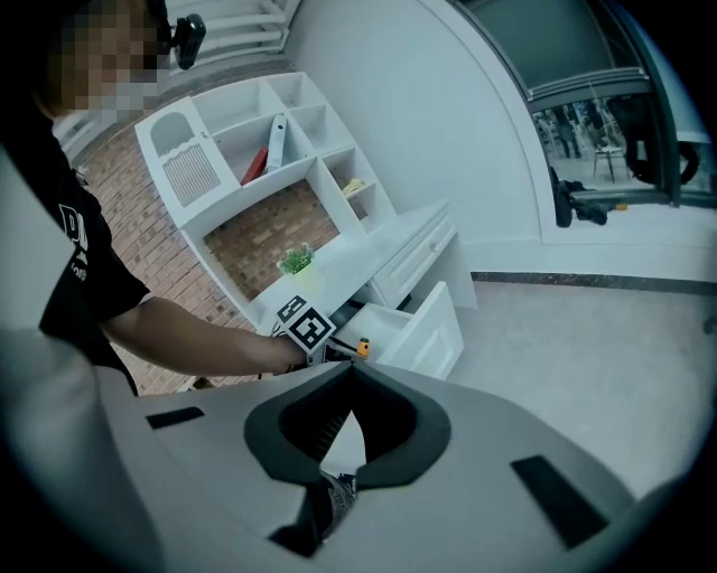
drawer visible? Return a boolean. true
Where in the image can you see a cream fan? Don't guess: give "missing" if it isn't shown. missing
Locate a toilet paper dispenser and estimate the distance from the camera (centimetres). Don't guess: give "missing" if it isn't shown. missing
